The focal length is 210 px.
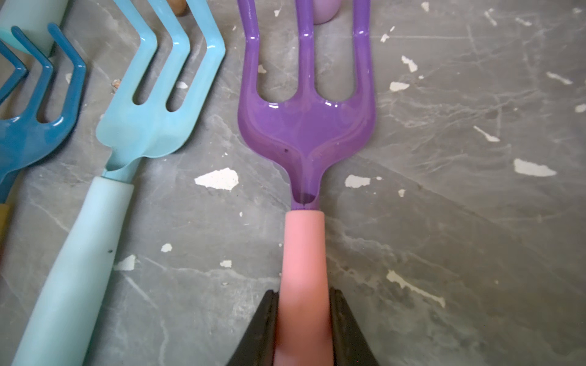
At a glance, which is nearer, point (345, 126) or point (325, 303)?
point (325, 303)

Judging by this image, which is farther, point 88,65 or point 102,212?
point 88,65

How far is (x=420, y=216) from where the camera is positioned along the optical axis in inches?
3.92

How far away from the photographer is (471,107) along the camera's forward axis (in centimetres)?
10.4

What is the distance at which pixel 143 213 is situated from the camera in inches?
4.78

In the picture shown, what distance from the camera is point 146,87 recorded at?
13.8cm

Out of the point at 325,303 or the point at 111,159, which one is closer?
the point at 325,303

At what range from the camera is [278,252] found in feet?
0.349

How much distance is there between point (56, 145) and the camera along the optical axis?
5.25 inches

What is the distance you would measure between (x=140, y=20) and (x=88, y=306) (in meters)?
0.155

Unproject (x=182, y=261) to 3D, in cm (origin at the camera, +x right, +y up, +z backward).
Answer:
(-6.3, -3.9, -11.3)

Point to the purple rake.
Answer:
[306, 126]

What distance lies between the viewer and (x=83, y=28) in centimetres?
15.6

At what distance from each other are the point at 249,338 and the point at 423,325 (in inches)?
3.03

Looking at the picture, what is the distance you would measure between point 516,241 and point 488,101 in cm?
6.4

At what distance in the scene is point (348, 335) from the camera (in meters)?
0.067

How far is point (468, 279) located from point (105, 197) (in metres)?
0.181

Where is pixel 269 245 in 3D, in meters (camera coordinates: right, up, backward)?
(-0.014, -0.030, -0.108)
